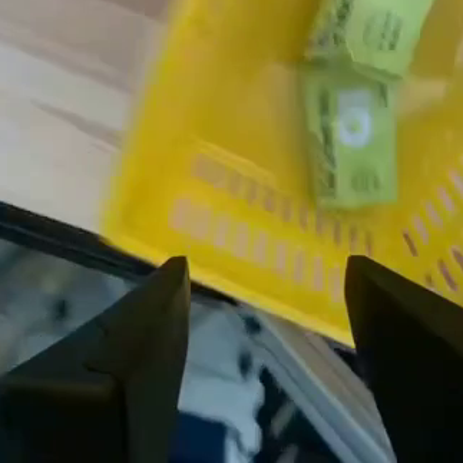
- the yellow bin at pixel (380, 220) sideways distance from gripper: 0.047 m to the right.
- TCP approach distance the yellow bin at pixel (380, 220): 0.076 m.
